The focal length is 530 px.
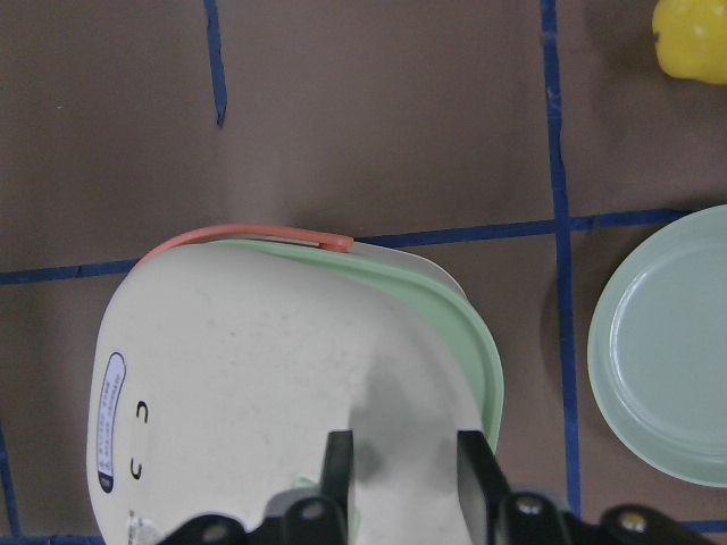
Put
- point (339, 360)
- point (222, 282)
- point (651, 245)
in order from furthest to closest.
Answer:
point (651, 245) → point (222, 282) → point (339, 360)

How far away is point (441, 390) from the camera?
17.5 cm

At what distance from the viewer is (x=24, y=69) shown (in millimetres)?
420

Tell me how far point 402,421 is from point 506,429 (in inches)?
10.38

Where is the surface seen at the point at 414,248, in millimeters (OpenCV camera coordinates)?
(36, -19, 399)

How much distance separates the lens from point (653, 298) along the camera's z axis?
0.37 m

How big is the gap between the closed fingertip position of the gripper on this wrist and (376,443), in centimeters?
1.7

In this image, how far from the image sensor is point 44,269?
0.44 m

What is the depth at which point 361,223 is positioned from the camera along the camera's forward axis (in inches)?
15.85

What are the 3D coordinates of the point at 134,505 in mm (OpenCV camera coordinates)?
(-102, 103, 232)

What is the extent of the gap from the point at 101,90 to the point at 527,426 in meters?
0.42

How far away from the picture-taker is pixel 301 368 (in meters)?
0.19

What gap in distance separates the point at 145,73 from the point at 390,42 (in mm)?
190

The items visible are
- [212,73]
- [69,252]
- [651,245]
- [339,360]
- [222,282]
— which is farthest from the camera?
[69,252]

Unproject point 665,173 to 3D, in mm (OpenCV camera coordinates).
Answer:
(211, -70, 371)

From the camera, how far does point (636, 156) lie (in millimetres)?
372

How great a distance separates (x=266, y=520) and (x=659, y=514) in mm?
83

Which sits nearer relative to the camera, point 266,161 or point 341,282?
point 341,282

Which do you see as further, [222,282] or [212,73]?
[212,73]

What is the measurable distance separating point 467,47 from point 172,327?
0.937 feet

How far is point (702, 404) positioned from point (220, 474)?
0.34m

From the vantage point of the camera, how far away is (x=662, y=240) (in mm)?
360

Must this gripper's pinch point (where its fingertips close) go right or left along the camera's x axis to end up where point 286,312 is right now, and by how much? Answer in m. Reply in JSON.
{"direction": "left", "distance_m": 0.041}

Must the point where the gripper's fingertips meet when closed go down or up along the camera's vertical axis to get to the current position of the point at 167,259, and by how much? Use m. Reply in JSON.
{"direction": "up", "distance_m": 0.064}

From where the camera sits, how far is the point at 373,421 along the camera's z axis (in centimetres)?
17.7

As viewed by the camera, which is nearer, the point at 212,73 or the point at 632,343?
the point at 632,343

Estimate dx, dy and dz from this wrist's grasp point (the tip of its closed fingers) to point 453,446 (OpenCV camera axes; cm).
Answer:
(1.6, -0.2, 0.9)
